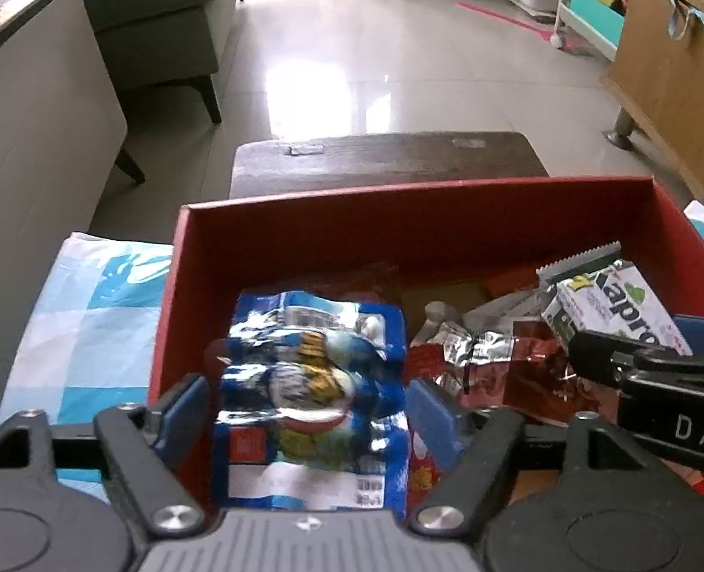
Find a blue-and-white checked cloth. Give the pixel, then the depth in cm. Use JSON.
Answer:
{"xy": [85, 313], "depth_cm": 24.9}

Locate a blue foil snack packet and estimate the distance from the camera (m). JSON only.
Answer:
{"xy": [313, 378], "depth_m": 0.146}

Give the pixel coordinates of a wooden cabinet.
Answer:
(697,82)

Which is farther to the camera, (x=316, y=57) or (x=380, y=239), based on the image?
(x=316, y=57)

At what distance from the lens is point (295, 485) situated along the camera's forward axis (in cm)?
13.4

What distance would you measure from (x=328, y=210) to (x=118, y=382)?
14.7cm

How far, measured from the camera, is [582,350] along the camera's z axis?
15.5cm

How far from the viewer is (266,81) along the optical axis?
3.107ft

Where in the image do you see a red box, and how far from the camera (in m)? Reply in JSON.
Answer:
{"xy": [425, 216], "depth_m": 0.228}

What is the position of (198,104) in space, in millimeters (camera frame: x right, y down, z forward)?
(-329, -398, 885)

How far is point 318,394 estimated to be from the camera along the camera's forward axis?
0.473ft

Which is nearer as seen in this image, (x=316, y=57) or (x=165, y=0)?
(x=165, y=0)

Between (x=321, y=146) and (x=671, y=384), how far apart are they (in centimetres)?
34.5

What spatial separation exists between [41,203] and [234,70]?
737 mm

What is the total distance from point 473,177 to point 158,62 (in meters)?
0.617

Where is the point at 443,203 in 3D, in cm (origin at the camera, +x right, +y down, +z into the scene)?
(4.7, -4.2, 22.5)

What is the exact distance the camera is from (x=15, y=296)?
352 millimetres

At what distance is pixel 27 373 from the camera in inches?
8.60

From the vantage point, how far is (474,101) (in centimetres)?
88.2

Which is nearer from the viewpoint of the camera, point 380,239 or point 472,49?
point 380,239

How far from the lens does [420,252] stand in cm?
24.2

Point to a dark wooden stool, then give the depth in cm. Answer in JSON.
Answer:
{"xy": [388, 160], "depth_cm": 37.1}
